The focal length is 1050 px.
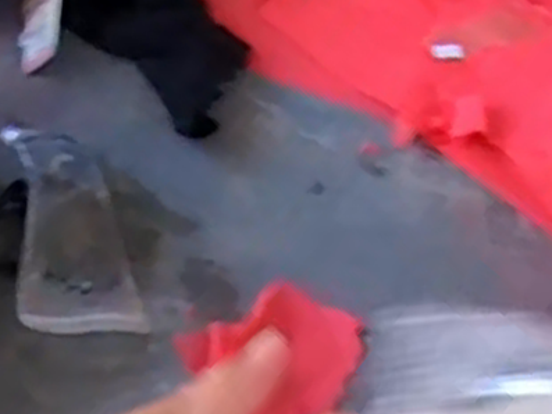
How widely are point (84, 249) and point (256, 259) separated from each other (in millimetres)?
115

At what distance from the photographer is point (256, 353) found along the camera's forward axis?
0.33m

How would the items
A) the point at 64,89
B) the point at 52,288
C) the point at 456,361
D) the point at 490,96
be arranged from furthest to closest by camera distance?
1. the point at 64,89
2. the point at 490,96
3. the point at 52,288
4. the point at 456,361

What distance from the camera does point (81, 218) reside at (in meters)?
0.72

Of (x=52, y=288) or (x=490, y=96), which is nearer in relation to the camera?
(x=52, y=288)

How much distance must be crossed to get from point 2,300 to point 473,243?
1.047ft

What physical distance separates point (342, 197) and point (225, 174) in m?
0.09

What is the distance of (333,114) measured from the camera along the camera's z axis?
0.79 meters

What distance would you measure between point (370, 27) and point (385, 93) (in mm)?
67

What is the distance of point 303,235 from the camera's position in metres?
0.73

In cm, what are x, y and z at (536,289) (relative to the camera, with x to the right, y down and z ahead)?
(17.1, 5.4, 68.5)

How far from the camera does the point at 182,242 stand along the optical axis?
0.73 metres

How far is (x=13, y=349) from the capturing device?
2.328 feet

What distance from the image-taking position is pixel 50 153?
0.75 meters

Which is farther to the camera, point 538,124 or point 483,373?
point 538,124

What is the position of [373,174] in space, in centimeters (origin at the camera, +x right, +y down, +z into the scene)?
(7.0, -2.4, 75.5)

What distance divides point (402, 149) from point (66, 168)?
0.24 meters

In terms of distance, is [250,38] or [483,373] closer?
[483,373]

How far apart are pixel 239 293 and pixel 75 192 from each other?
135 mm

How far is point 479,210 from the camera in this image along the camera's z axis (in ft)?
2.38

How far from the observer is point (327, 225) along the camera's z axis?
2.401 feet

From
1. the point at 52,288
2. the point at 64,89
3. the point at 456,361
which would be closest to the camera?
the point at 456,361

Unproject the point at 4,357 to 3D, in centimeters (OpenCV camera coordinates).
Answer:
(-17.7, 9.8, 70.3)
